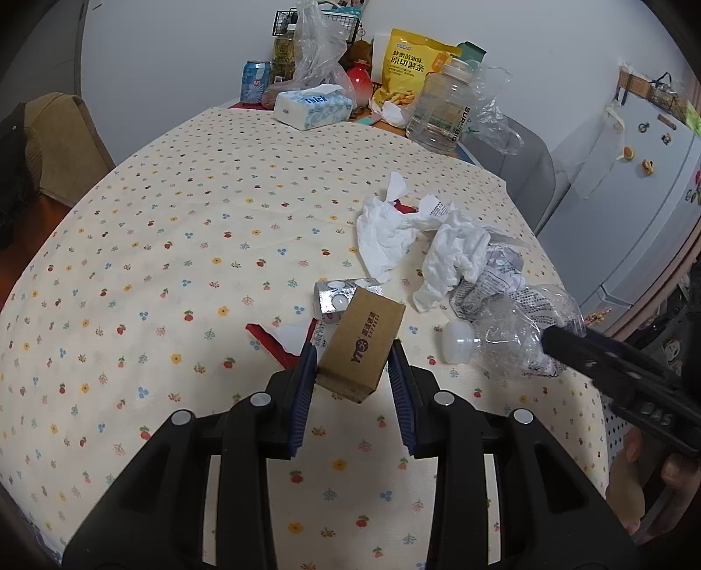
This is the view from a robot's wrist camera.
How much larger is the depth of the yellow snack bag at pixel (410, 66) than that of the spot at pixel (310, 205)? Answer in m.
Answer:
0.291 metres.
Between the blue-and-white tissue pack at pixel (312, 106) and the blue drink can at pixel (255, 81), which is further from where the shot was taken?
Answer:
The blue drink can.
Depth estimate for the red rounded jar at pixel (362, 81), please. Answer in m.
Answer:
0.582 metres.
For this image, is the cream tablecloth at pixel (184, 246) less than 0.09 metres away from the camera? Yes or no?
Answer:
No.
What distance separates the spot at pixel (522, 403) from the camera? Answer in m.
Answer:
0.179 metres.
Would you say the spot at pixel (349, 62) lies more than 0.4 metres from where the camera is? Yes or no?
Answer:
Yes.
